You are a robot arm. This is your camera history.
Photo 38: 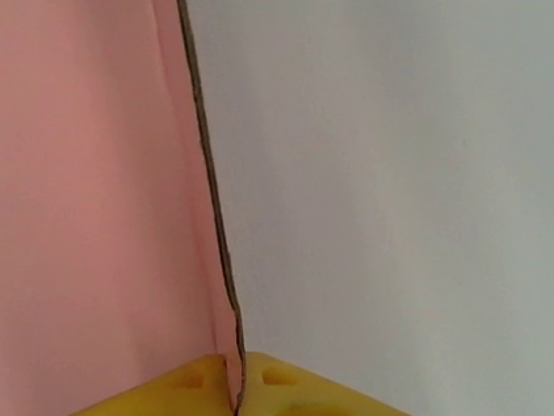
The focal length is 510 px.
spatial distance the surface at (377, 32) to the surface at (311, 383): 238 millimetres
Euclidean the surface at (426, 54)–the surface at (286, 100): 109 millimetres
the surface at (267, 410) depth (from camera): 72 millimetres
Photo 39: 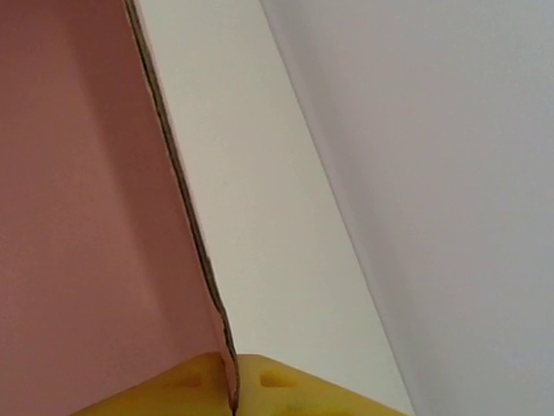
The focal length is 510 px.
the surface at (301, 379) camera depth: 82 millimetres
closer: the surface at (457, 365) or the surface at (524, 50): the surface at (524, 50)
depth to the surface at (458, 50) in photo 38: 318 millimetres
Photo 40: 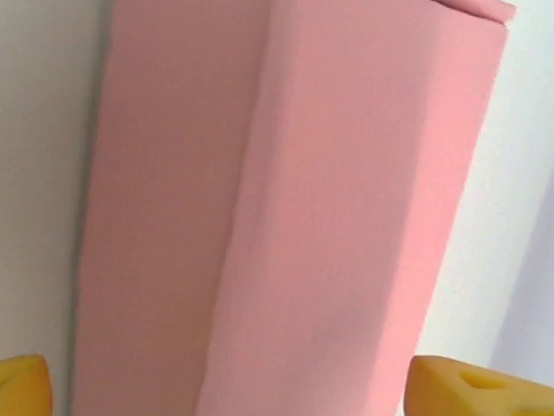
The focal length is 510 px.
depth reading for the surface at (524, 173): 418 millimetres
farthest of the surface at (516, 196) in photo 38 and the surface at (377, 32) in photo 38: the surface at (516, 196) in photo 38
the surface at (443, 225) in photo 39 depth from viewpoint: 529 millimetres
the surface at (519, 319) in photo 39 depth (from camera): 519 millimetres
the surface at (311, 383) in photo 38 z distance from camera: 80 millimetres
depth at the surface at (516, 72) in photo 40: 320 millimetres
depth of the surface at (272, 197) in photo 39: 406 millimetres
